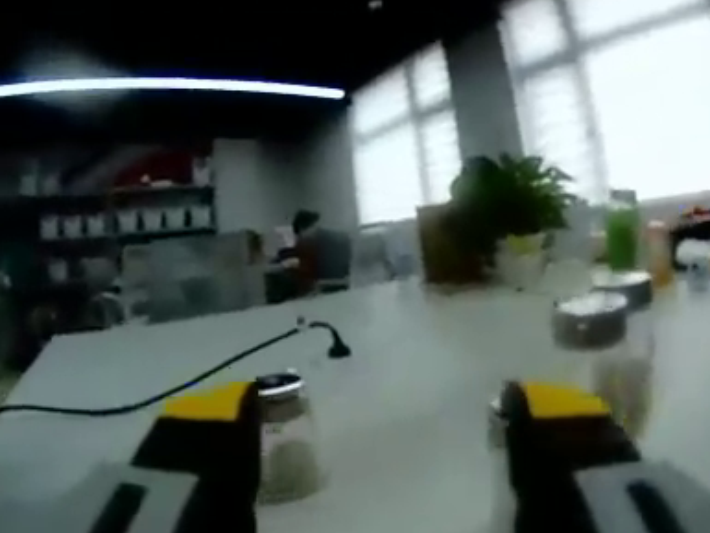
How far off is the surface at (461, 200) from whoever took this picture?
about 109 centimeters

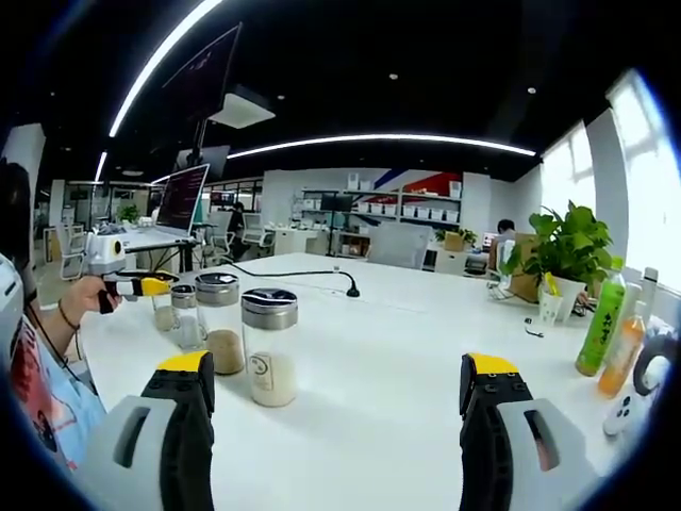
How far off is the surface at (420, 207) from whoever took this picture?
about 477 centimeters

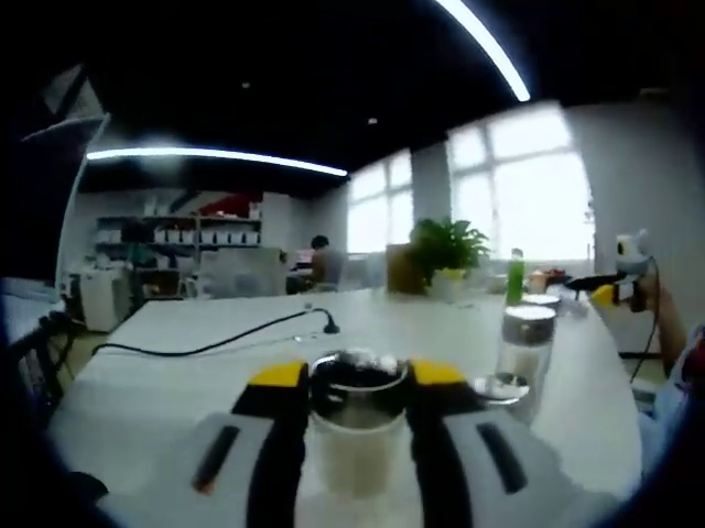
How far off is the surface at (320, 376) from whoever took this picture?
about 9 centimeters

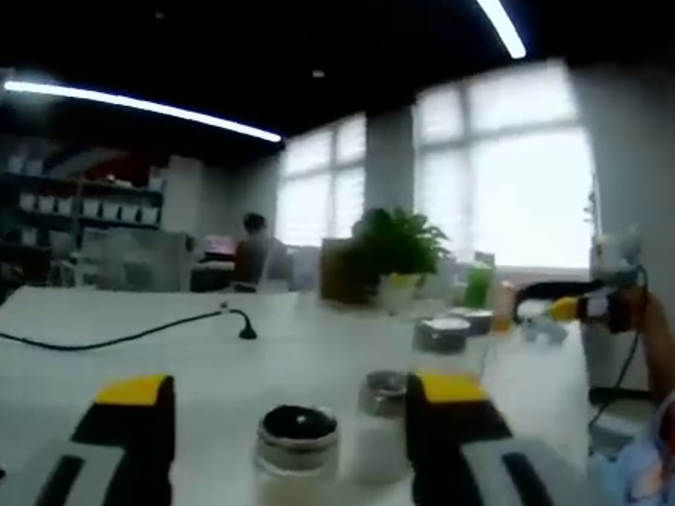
How far off is the surface at (172, 371) from whoever took this picture?
about 36 centimeters

